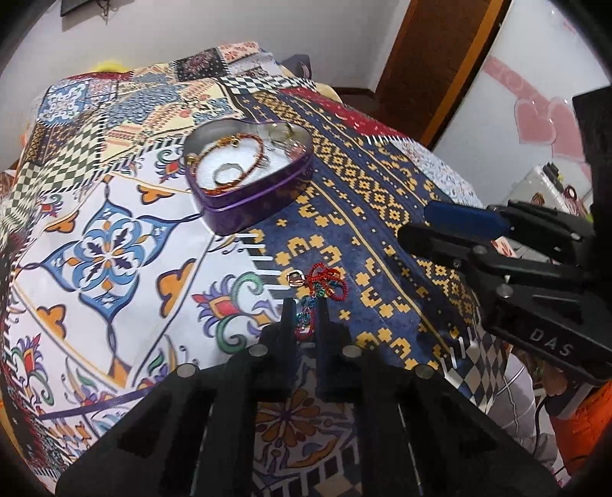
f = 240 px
distance camera the patterned bedspread at (115, 237)
Report lengths in centimeters. Reply in plain English.
Answer:
The camera is 13.1 centimetres from the patterned bedspread at (115, 237).
Which is farther from the spot the photo was taken from, the purple heart-shaped tin at (260, 191) or the spot at (261, 346)? Reply in plain English.
Answer:
That's the purple heart-shaped tin at (260, 191).
Estimate how far the purple heart-shaped tin at (260, 191) lies from the patterned bedspread at (115, 237) in the physical scene. Report lengths in centimeters. Reply in plain English.
Answer:
It comes to 11.7 centimetres.
Tell me the distance between the camera and the spot at (246, 166). Report lengths in centimeters. Reply in plain English.
Answer:
Somewhere near 15.1 centimetres.
